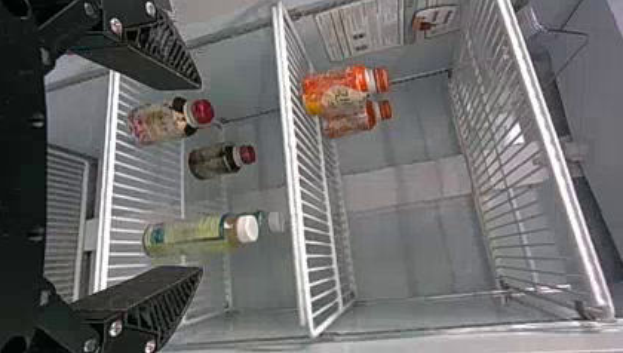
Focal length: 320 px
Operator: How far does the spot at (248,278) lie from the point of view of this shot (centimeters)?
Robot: approx. 73.4 centimeters
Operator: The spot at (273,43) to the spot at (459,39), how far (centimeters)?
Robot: approx. 34.1 centimeters
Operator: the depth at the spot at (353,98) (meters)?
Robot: approx. 0.473 meters
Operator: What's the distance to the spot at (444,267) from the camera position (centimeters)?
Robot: approx. 64.5 centimeters
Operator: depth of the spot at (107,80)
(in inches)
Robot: approx. 23.4 inches
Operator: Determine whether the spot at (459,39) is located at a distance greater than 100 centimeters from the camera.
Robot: no
